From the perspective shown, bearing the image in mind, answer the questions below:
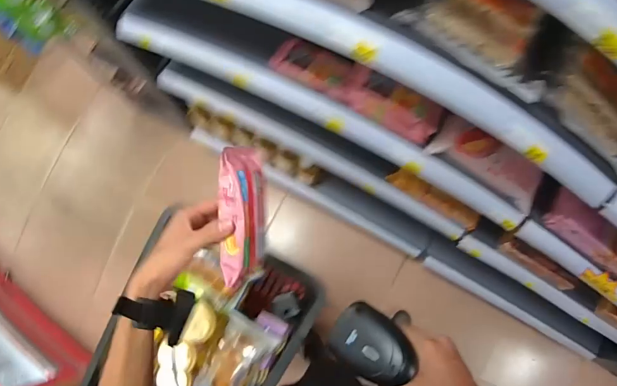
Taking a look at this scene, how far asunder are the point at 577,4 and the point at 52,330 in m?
1.823

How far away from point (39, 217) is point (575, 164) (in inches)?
74.73

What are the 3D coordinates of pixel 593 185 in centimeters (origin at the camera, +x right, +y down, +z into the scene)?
(35.0, -1.6, 38.4)

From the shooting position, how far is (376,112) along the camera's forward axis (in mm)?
602

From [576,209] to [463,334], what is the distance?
3.216 ft

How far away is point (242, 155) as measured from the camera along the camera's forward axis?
16.41 inches

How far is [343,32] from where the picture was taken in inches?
16.58

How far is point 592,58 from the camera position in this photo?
1.151 feet

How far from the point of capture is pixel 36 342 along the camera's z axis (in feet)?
3.781

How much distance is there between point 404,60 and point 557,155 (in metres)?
0.211

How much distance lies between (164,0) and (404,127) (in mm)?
524

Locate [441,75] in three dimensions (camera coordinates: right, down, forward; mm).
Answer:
(151, -133, 408)

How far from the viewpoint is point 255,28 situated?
637 millimetres

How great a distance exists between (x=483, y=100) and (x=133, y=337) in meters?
0.476

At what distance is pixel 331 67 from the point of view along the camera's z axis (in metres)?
0.619

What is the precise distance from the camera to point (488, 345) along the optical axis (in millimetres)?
1357

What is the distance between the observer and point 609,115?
34.3 cm

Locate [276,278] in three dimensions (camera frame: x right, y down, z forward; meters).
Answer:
(-0.078, 0.211, 0.947)
